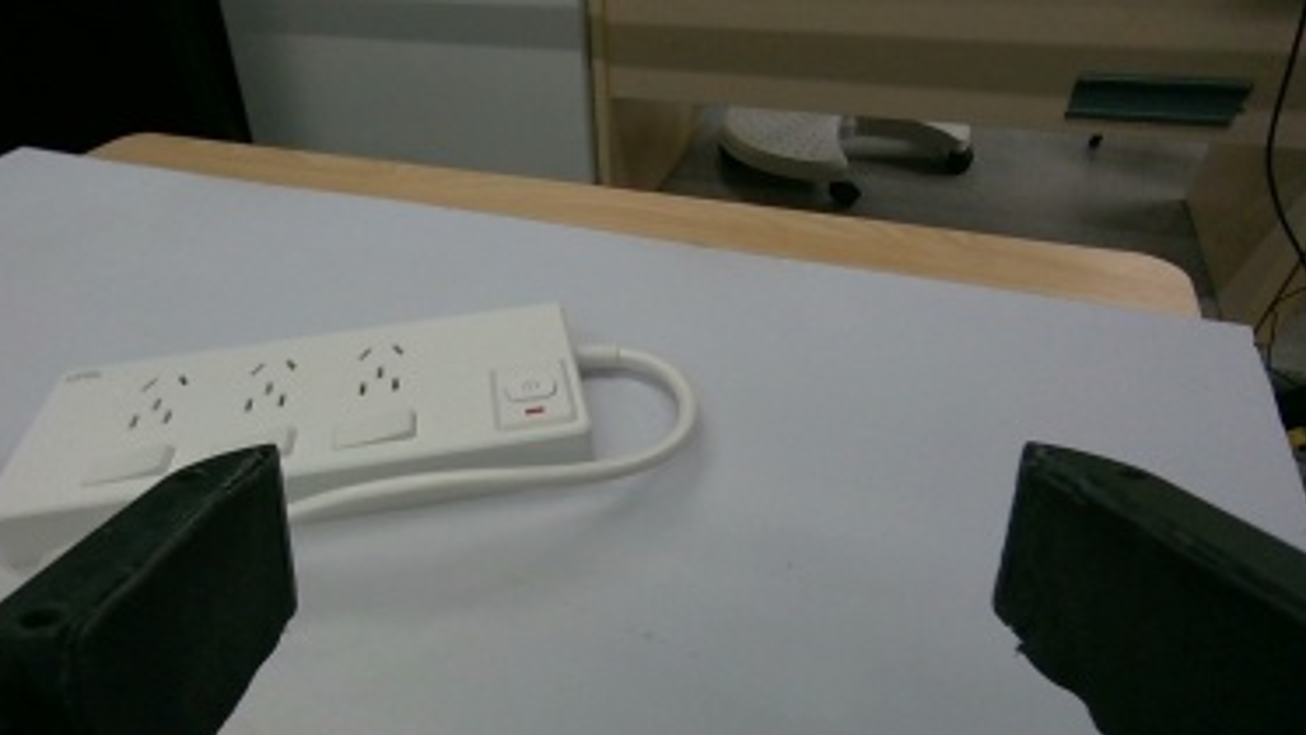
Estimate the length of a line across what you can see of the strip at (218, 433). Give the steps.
Real size ≈ 21.1 cm
Opposite edges: (4, 471), (576, 371)
Size in pixels = sqrt((576 - 4)^2 + (471 - 371)^2) = 581 px
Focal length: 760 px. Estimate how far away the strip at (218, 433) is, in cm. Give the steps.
Depth = focal length * real size / size in pixels = 760 * 21.1 / 581 = 27.6 cm
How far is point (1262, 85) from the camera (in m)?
1.107
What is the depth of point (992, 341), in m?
0.327
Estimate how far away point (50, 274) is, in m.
0.438
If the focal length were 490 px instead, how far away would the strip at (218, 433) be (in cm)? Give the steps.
Depth = focal length * real size / size in pixels = 490 * 21.1 / 581 = 17.8 cm
